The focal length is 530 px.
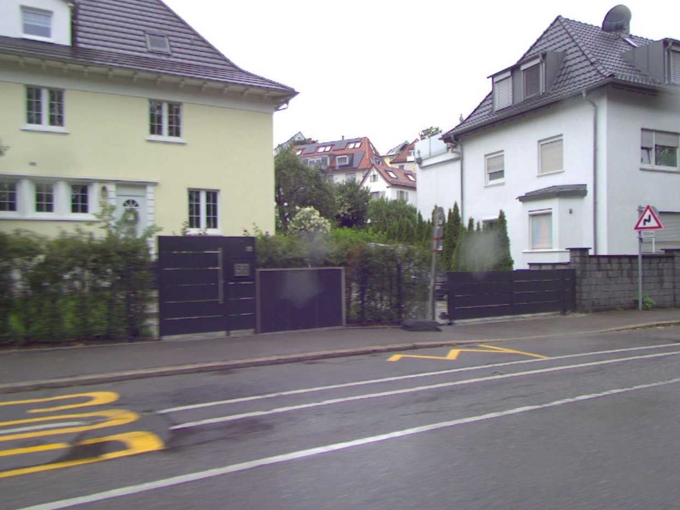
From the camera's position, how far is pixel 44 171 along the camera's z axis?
15975 millimetres

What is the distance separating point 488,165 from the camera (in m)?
24.5

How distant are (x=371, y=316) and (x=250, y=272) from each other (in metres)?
3.50

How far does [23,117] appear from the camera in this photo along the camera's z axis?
52.3 ft

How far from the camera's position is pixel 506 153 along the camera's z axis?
23.3m

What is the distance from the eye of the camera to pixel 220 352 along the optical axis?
813cm

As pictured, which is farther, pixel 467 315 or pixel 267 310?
pixel 467 315

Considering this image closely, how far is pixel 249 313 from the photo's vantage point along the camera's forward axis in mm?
10279

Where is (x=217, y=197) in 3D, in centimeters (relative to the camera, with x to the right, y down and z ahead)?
(-431, -195, 1869)

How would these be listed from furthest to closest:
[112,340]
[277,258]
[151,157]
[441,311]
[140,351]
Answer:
[151,157]
[441,311]
[277,258]
[112,340]
[140,351]

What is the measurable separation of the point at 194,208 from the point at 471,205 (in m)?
12.7

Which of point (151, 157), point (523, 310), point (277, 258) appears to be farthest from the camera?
point (151, 157)

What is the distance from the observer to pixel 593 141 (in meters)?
19.6

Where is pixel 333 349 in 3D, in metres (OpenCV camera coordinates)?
(-0.12, 1.52, 8.93)

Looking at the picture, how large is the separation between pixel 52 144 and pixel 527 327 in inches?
572

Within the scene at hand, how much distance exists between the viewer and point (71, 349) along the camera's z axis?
831 centimetres

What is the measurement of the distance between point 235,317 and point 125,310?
2.00m

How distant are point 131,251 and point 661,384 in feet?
27.4

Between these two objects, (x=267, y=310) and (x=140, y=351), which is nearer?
(x=140, y=351)

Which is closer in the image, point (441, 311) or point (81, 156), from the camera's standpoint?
point (441, 311)

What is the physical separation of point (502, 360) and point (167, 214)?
12933mm

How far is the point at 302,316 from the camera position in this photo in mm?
10919

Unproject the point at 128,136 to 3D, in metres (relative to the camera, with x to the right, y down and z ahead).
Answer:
(-6.92, -3.70, 17.22)
